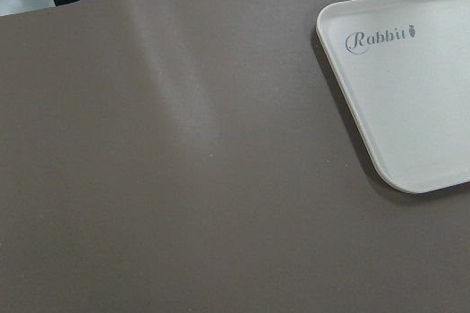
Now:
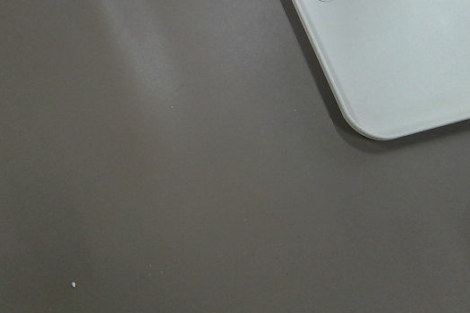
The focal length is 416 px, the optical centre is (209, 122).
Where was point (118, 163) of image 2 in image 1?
[161, 208]
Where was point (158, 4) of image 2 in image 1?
[198, 56]
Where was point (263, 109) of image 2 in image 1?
[297, 159]
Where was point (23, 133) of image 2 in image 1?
[74, 178]
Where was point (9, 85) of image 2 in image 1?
[62, 131]
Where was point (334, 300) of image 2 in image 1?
out of view
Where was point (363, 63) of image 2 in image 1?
[394, 115]
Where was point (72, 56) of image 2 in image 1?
[119, 105]
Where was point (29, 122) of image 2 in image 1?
[79, 167]
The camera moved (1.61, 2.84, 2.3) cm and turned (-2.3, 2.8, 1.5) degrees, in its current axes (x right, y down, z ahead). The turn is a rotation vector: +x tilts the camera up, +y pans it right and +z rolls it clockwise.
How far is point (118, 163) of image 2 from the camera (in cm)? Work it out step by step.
In image 1: (161, 208)
Lens distortion: small
Corrected for the turn = (161, 208) rotated by (2.3, -2.8, -1.5) degrees = (143, 193)
Parallax in y = 193 - 163 = 30 px
Pixels from centre = 193 - 122 = 71 px
Depth = (focal length × move down - pixels from centre × move ahead) / parallax = (416 × 2.84 - 71 × 2.3) / 30 = (1181.44 - 163.3) / 30 = 1018.14 / 30 = 33.9 cm
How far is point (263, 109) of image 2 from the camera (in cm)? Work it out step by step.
In image 1: (297, 159)
Lens distortion: small
Corrected for the turn = (297, 159) rotated by (2.3, -2.8, -1.5) degrees = (276, 140)
Parallax in y = 140 - 109 = 31 px
Pixels from centre = 140 - 122 = 18 px
Depth = (focal length × move down - pixels from centre × move ahead) / parallax = (416 × 2.84 - 18 × 2.3) / 31 = (1181.44 - 41.4) / 31 = 1140.04 / 31 = 36.8 cm
